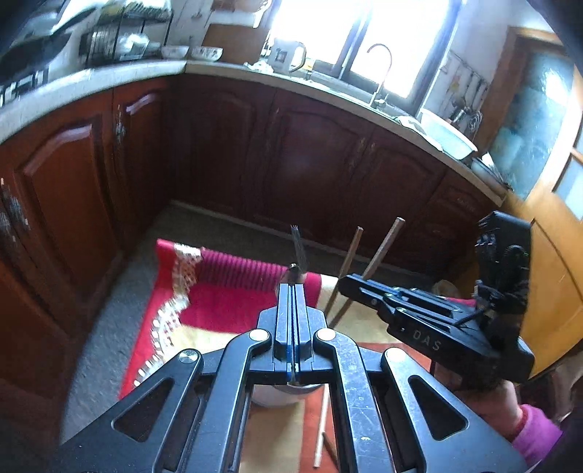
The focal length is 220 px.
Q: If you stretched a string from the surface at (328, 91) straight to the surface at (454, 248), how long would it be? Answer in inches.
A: About 45.0 inches, straight-line.
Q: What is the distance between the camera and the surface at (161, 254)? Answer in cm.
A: Estimated at 32.4 centimeters.
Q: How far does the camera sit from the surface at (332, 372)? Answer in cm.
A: Approximately 6.9 centimeters.
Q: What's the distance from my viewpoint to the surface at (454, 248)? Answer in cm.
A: Depth: 111.2 centimeters.
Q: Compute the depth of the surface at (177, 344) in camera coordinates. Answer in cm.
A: Close to 27.2 centimeters.
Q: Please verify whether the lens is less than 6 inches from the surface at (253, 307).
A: no
